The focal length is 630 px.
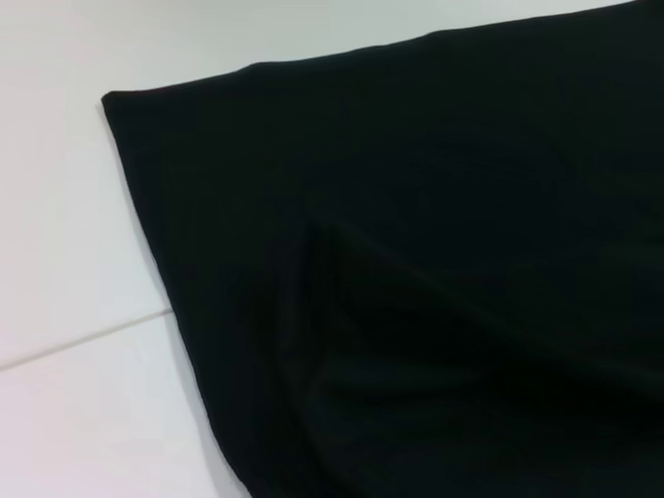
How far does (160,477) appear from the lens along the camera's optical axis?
24.2 cm

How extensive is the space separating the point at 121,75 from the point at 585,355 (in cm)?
40.2

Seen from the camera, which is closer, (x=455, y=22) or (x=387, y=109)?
(x=387, y=109)

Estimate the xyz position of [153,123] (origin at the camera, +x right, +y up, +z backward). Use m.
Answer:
(-0.119, 0.090, -0.442)

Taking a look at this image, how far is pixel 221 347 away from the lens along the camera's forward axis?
0.283 m

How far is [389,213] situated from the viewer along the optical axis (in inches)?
14.31

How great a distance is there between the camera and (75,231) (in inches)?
13.98

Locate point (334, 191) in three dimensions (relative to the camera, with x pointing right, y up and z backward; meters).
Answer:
(0.006, 0.037, -0.378)

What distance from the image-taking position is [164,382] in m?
0.276

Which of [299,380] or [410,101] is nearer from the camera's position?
[299,380]

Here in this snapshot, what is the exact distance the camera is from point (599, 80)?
0.480 meters

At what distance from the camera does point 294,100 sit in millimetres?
465

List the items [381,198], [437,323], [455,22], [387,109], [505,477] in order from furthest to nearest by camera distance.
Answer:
[455,22], [387,109], [381,198], [437,323], [505,477]

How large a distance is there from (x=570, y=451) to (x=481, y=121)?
9.90 inches

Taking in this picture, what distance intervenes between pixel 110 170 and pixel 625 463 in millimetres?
324

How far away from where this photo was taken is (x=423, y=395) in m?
0.266

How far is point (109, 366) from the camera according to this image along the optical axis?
28.3 centimetres

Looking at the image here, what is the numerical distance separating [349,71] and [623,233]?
246mm

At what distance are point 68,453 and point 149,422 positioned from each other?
1.25 inches

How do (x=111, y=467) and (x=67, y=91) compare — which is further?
(x=67, y=91)

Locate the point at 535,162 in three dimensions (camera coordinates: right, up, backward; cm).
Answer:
(13.2, 5.7, -39.9)

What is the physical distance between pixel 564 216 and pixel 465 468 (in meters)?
0.176

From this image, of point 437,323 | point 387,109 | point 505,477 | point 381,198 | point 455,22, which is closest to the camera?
point 505,477
